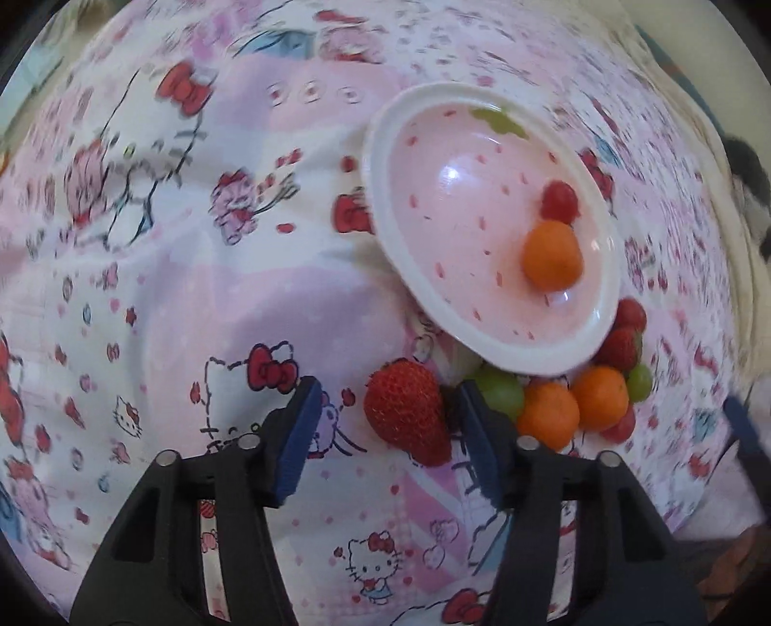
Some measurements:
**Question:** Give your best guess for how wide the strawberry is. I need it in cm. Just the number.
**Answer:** 3.1

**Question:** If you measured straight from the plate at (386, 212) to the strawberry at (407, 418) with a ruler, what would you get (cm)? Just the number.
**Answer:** 8.9

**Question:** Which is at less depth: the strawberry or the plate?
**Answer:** strawberry

